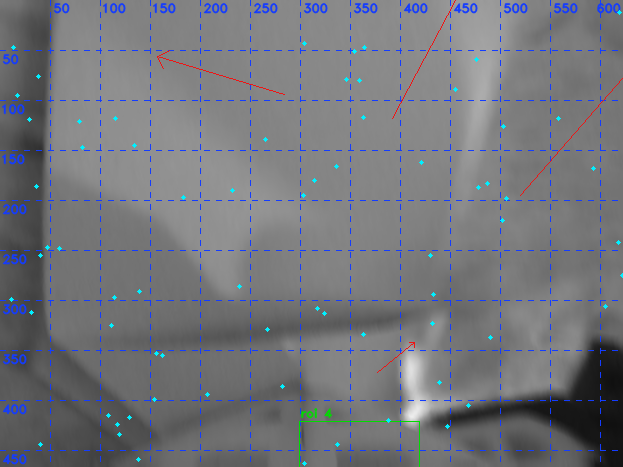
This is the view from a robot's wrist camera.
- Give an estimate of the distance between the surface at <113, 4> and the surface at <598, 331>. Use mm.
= 269
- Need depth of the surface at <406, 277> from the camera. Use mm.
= 122
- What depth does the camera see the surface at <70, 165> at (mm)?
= 63
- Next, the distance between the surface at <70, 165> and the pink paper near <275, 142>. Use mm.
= 34
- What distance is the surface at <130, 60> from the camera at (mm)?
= 65
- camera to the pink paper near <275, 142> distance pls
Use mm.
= 85
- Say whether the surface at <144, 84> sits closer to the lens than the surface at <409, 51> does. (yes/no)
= yes
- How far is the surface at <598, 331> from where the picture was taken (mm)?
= 255
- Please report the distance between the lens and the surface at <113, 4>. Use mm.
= 62
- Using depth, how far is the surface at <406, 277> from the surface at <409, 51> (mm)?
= 52
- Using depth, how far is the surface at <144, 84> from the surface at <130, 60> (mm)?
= 4
